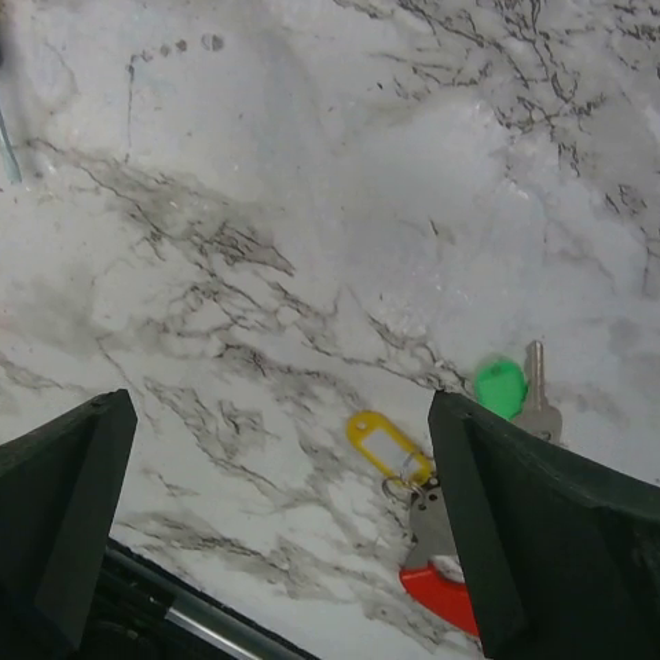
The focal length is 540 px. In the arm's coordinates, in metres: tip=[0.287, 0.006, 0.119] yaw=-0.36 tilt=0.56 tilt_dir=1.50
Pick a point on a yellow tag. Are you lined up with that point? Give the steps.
Yellow tag: pixel (385, 443)
Spot straight below the gripper: (330, 299)
Gap right in the image ≈ 0.027 m
Gap up in the image ≈ -0.074 m
Image right, in the arm's axes = (cos(yaw), sin(yaw)) = (cos(-0.36), sin(-0.36)) = (0.936, -0.352)
Image up, in the arm's axes = (-sin(yaw), cos(yaw)) = (0.352, 0.936)
Move = gap right × image right + gap up × image up = 0.027 × (0.936, -0.352) + (-0.074) × (0.352, 0.936) = (-0.001, -0.079) m
Target = tip + move = (0.287, 0.006) + (-0.001, -0.079) = (0.286, -0.073) m
Length of the move = √((-0.001)² + (-0.079)²) = 0.079 m
Lined up (within 0.02 m)? 0.079 ≥ 0.02, so no
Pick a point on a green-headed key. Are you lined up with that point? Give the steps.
Green-headed key: pixel (501, 387)
Spot straight below the gripper: (330, 299)
Gap right in the image ≈ 0.079 m
Gap up in the image ≈ -0.039 m
Image right, in the arm's axes = (cos(yaw), sin(yaw)) = (cos(-0.36), sin(-0.36)) = (0.936, -0.352)
Image up, in the arm's axes = (-sin(yaw), cos(yaw)) = (0.352, 0.936)
Move = gap right × image right + gap up × image up = 0.079 × (0.936, -0.352) + (-0.039) × (0.352, 0.936) = (0.060, -0.064) m
Target = tip + move = (0.287, 0.006) + (0.060, -0.064) = (0.347, -0.058) m
Length of the move = √(0.060² + (-0.064)²) = 0.088 m
Lined up (within 0.02 m)? 0.088 ≥ 0.02, so no
